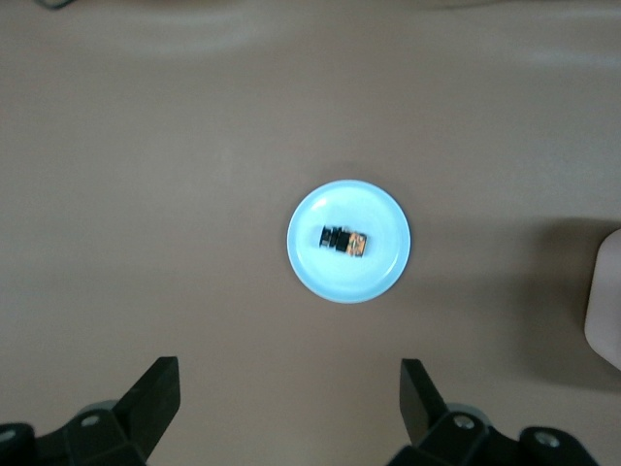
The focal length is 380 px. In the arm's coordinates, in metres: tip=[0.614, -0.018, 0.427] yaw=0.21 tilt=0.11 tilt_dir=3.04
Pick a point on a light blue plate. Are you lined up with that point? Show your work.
Light blue plate: at (356, 206)
Going straight down, the gripper lands at: (336, 261)
Offset right in the picture: about 0.032 m
Offset up in the picture: about 0.085 m
Picture right, in the arm's axes = (cos(yaw), sin(yaw)) = (cos(0.21), sin(0.21)) = (0.978, 0.208)
Picture up, in the arm's axes = (-sin(yaw), cos(yaw)) = (-0.208, 0.978)
Move = offset right * picture right + offset up * picture up = 0.032 * (0.978, 0.208) + 0.085 * (-0.208, 0.978) = (0.014, 0.090) m
New position = tip + move = (0.614, -0.018) + (0.014, 0.090) = (0.628, 0.072) m
Distance to move = sqrt(0.014^2 + 0.090^2) = 0.091 m
Lined up (within 0.02 m)? 0.091 >= 0.02, so no
